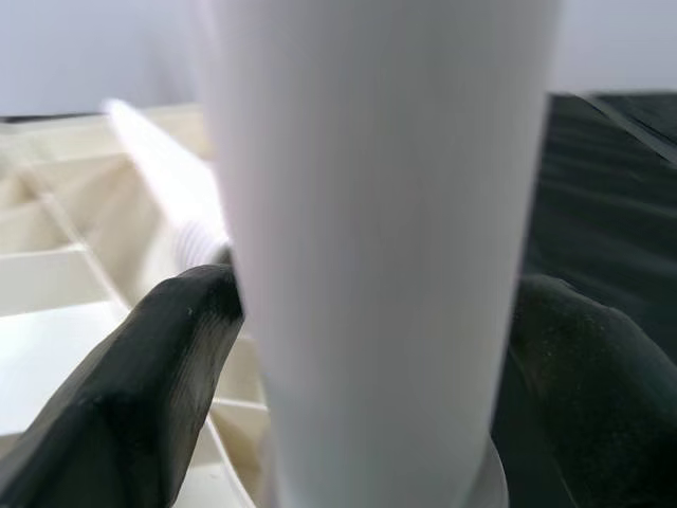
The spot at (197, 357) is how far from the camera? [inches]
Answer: Around 2.7 in.
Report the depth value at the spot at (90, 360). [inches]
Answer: The depth is 2.4 in.
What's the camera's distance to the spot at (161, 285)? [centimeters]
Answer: Maybe 7.6 cm.
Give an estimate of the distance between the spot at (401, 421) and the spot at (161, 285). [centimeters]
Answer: I get 4.8 cm.
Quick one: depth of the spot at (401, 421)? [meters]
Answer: The spot at (401, 421) sits about 0.064 m away.
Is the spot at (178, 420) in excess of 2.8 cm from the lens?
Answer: yes
